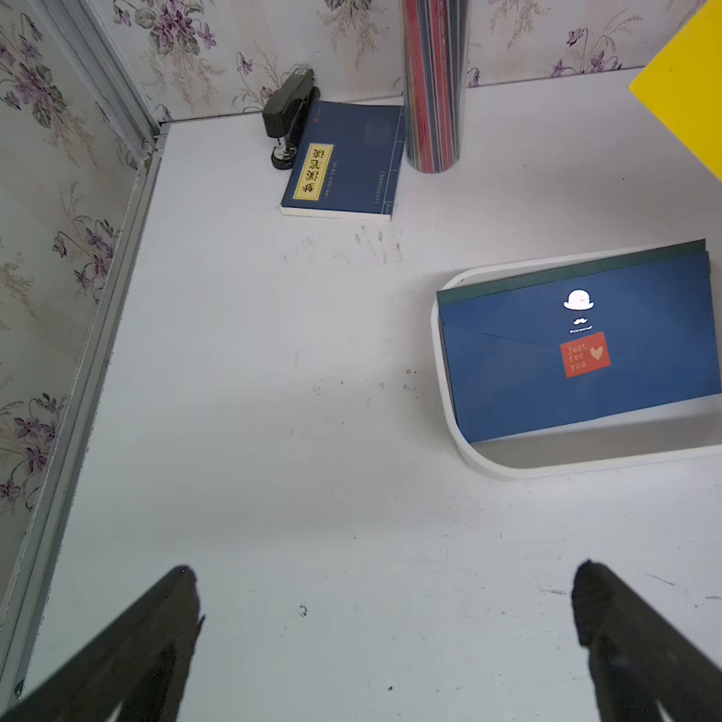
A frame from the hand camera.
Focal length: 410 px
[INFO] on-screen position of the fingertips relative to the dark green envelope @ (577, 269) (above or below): below
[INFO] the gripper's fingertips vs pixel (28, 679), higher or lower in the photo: higher
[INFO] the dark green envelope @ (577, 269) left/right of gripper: right
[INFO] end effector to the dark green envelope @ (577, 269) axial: 9.3 in
